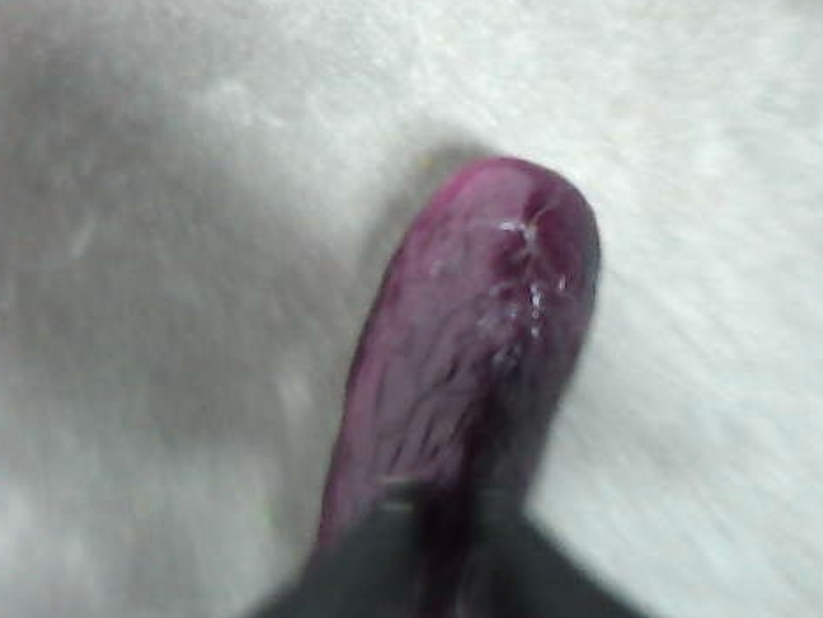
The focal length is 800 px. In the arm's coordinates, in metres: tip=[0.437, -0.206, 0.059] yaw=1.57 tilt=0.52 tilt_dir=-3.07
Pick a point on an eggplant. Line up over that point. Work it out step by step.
Eggplant: at (468, 362)
Going straight down, the gripper lands at: (445, 507)
Offset right in the image ≈ 0.004 m
Offset up in the image ≈ 0.025 m
Image right, in the arm's axes = (cos(yaw), sin(yaw)) = (cos(1.57), sin(1.57)) = (0.001, 1.000)
Image up, in the arm's axes = (-sin(yaw), cos(yaw)) = (-1.000, 0.001)
Move = offset right · image right + offset up · image up = 0.004 · (0.001, 1.000) + 0.025 · (-1.000, 0.001) = (-0.025, 0.004) m
Goal = tip + move = (0.437, -0.206) + (-0.025, 0.004) = (0.412, -0.202) m
Distance to move = √((-0.025)² + 0.004²) = 0.025 m
Lined up to begin with (within 0.02 m)? 0.025 ≥ 0.02, so no
